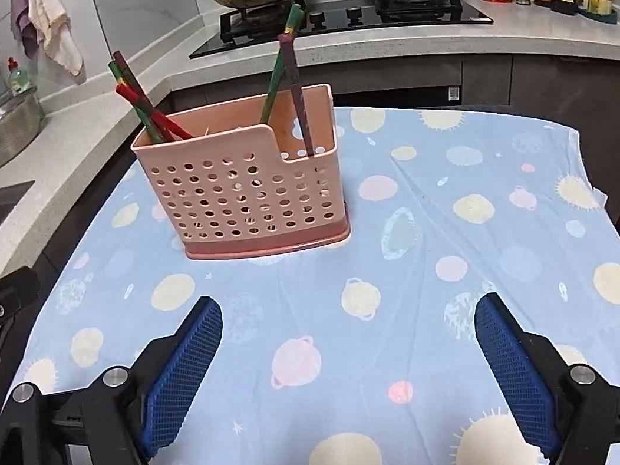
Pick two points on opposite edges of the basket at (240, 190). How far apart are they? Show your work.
Real size ≈ 15.9 cm
Opposite edges: (228, 101), (255, 256)
Apparent size = √((255 − 228)² + (256 − 101)²) = 157 px
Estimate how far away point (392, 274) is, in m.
0.331
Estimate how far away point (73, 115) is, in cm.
69.0
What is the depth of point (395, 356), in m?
0.270
